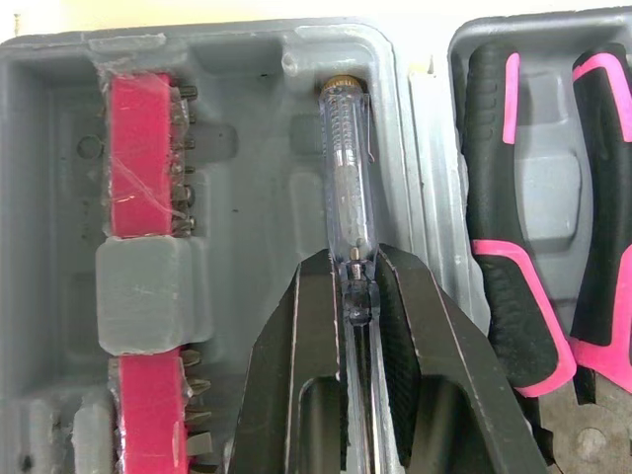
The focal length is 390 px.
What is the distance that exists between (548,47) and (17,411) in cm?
17.5

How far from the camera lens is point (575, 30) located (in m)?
0.10

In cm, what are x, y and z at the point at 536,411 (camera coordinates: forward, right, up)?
(9.9, 5.7, -4.5)

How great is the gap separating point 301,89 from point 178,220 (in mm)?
50

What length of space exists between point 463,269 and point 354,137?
4.4 centimetres

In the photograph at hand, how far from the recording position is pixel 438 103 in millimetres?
100

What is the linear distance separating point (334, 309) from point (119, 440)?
72mm

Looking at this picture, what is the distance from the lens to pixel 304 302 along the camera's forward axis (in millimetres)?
71

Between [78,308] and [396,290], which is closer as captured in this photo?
[396,290]

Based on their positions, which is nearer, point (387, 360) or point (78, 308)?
point (387, 360)

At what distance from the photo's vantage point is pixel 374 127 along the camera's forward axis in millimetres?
102

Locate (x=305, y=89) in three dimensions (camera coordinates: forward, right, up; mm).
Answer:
(109, -3, 42)

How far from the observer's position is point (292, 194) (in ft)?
0.38

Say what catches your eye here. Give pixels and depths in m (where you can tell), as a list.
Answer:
- clear screwdriver (348,178)
- pliers (516,248): 0.100 m

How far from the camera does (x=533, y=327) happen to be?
0.10 m

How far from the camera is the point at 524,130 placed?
116 millimetres

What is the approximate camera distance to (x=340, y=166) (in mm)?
98

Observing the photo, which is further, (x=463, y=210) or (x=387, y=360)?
(x=463, y=210)
